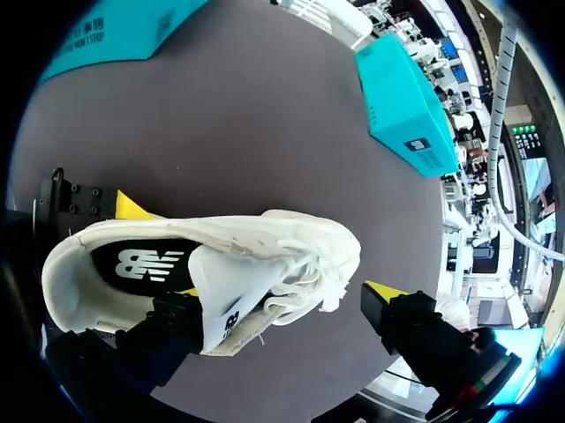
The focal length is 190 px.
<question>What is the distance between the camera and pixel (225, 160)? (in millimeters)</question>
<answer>181 millimeters</answer>
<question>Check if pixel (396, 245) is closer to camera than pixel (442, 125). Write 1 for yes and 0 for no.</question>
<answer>1</answer>
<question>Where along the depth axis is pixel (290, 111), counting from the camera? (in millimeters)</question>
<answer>228 millimeters</answer>
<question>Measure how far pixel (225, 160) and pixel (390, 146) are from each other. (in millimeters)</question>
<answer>362 millimeters</answer>
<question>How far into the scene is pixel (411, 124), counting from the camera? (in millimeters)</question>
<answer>266 millimeters</answer>
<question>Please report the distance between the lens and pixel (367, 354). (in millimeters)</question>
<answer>317 millimeters</answer>
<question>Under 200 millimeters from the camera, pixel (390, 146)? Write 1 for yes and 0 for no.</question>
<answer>0</answer>
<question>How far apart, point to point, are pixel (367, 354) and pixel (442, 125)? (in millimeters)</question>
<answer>753 millimeters</answer>
